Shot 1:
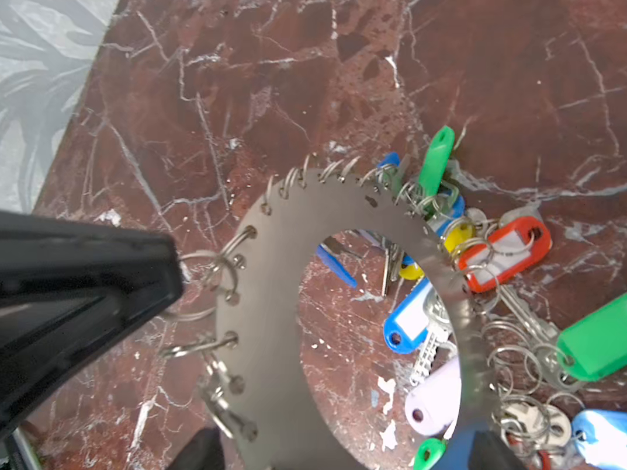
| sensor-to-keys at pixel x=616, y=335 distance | 15.8 cm |
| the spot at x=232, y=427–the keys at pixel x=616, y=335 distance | 15.7 cm |
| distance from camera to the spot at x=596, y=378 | 16.3 cm |
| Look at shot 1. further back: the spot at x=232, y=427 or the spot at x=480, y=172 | The spot at x=480, y=172 |
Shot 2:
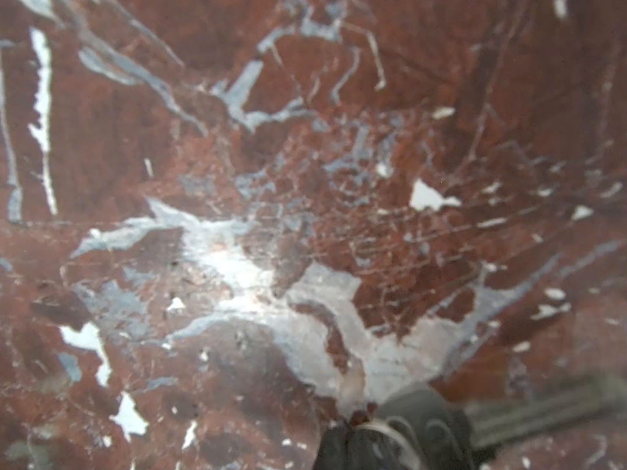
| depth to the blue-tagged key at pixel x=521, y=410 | 8.8 cm |
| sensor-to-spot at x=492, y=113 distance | 6.8 cm |
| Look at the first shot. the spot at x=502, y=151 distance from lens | 21.0 cm |
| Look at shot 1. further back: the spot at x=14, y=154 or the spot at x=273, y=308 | The spot at x=14, y=154 |
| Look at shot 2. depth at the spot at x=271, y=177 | 8.0 cm |
